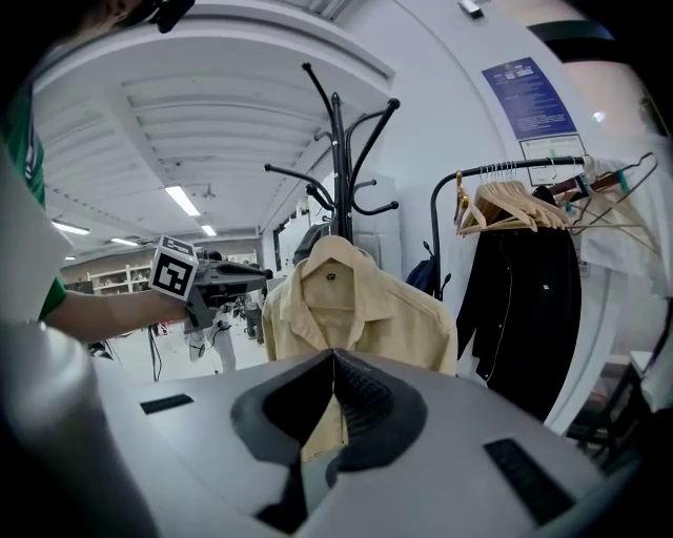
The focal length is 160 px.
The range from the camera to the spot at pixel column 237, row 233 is 371.4 cm.
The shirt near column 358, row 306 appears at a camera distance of 27.1 cm.
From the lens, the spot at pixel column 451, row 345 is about 22.6 cm away.
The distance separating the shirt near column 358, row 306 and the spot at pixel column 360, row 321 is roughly 2.6 cm.
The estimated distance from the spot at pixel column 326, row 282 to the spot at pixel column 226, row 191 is 310.7 cm.
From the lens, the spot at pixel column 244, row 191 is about 251.1 cm away.
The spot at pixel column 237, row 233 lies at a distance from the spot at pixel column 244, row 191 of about 158.3 cm.
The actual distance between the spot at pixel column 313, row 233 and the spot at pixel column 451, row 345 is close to 37.3 cm.
